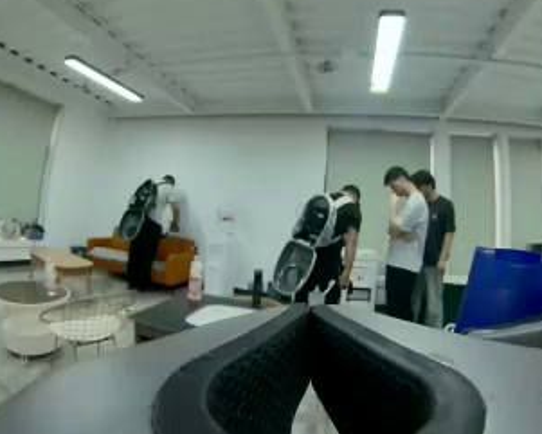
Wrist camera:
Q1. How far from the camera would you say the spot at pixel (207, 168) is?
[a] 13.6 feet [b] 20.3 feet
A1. a

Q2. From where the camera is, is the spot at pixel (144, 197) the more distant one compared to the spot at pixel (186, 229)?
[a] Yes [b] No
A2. b

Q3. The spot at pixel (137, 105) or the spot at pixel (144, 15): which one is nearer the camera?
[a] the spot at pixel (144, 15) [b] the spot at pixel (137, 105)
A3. a

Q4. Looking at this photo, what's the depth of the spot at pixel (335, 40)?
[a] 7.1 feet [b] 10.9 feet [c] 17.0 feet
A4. a

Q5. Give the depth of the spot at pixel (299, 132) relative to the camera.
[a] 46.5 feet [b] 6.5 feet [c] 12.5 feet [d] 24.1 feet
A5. c

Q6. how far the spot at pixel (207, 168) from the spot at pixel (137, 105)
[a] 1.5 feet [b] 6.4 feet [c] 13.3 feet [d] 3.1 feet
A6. b

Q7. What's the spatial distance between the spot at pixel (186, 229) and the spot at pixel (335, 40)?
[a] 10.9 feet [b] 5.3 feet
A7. a

